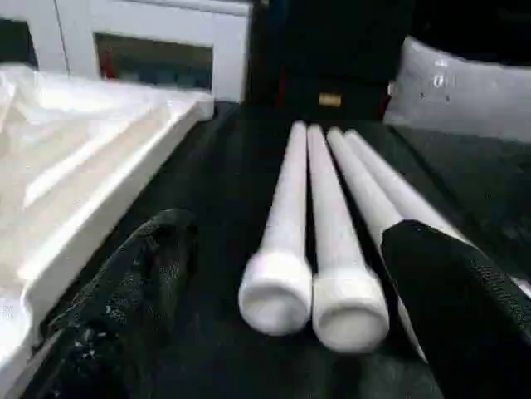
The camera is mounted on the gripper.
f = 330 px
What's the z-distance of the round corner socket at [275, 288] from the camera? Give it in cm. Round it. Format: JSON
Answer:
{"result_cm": 23}
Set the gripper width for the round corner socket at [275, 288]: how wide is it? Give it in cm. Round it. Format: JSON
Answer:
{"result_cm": 5}
